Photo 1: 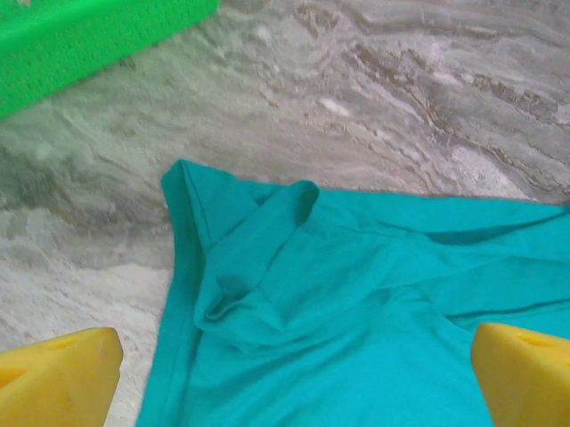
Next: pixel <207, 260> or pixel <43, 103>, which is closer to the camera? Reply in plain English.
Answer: Looking at pixel <207, 260> and pixel <43, 103>, the camera sits closer to pixel <207, 260>.
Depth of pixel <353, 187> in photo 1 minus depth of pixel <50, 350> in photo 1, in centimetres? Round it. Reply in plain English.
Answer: Along the optical axis, pixel <353, 187> in photo 1 is offset behind pixel <50, 350> in photo 1 by 25cm.
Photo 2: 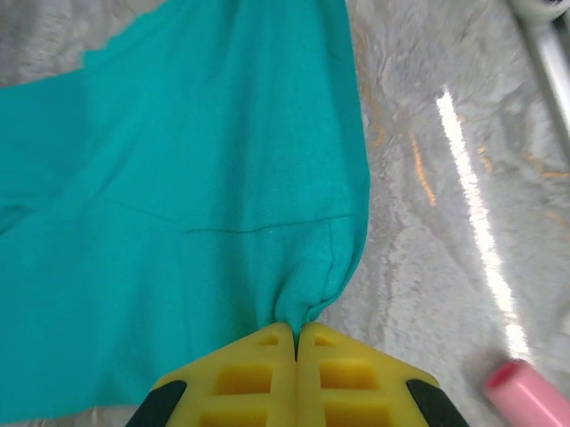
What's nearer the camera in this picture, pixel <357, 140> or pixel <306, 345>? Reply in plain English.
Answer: Between pixel <357, 140> and pixel <306, 345>, the lens is nearest to pixel <306, 345>.
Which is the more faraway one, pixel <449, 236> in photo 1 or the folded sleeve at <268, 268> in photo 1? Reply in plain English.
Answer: Of pixel <449, 236> in photo 1 and the folded sleeve at <268, 268> in photo 1, the one sitting further away is pixel <449, 236> in photo 1.
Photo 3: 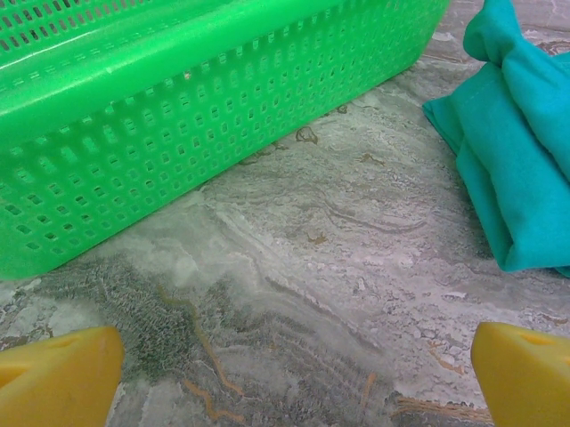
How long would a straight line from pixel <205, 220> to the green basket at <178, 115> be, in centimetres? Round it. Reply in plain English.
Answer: Between pixel <205, 220> and the green basket at <178, 115>, the distance is 7cm.
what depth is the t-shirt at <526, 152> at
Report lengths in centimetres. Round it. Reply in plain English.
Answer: The depth of the t-shirt at <526, 152> is 14cm.
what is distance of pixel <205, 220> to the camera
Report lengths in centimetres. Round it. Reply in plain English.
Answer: Pixel <205, 220> has a depth from the camera of 18cm.
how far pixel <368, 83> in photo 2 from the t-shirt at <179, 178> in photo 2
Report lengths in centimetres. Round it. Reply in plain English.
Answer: The segment joining pixel <368, 83> in photo 2 and the t-shirt at <179, 178> in photo 2 has a length of 11cm.
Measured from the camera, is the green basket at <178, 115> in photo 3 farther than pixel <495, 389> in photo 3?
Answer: Yes.
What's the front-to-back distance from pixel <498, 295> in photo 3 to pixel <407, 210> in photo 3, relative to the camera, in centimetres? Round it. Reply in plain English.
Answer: Pixel <407, 210> in photo 3 is more remote from the camera than pixel <498, 295> in photo 3 by 3cm.
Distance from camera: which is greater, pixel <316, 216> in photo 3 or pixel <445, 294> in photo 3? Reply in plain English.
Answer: Between pixel <316, 216> in photo 3 and pixel <445, 294> in photo 3, the object deeper in the scene is pixel <316, 216> in photo 3.
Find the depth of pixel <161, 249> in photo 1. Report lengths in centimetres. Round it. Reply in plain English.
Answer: The camera depth at pixel <161, 249> in photo 1 is 27cm.
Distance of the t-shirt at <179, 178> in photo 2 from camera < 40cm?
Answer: Yes.
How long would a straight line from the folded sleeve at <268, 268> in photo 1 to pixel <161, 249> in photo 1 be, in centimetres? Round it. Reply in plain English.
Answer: The folded sleeve at <268, 268> in photo 1 and pixel <161, 249> in photo 1 are 8cm apart.
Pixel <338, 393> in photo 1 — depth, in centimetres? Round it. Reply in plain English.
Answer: The picture puts pixel <338, 393> in photo 1 at a depth of 26cm.
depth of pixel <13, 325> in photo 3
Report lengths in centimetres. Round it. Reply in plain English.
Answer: The range from the camera to pixel <13, 325> in photo 3 is 15cm.
